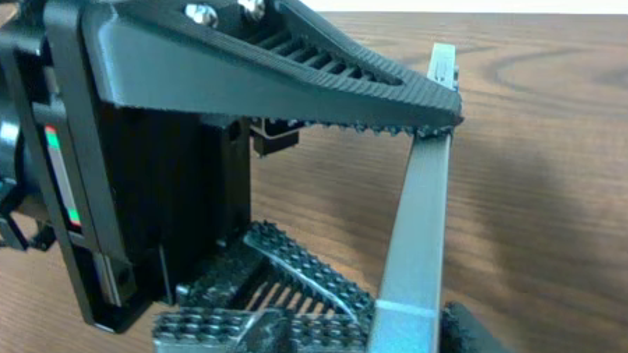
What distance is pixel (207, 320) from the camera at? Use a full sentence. Pixel (207, 320) is at a depth of 0.159 meters.
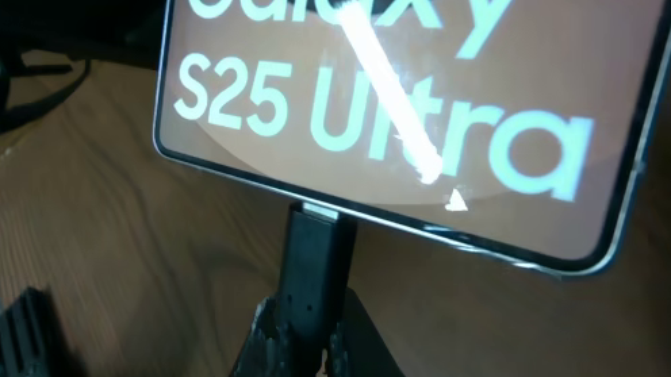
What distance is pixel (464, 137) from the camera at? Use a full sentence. Pixel (464, 137) is at a depth of 0.068 meters.
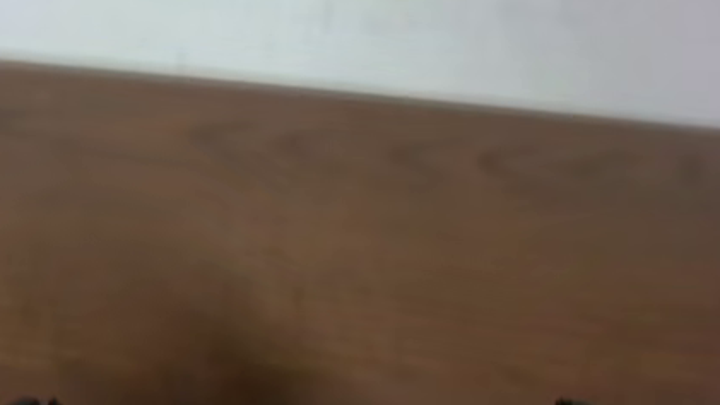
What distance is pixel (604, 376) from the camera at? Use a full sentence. Pixel (604, 376) is at a depth of 0.419 meters.
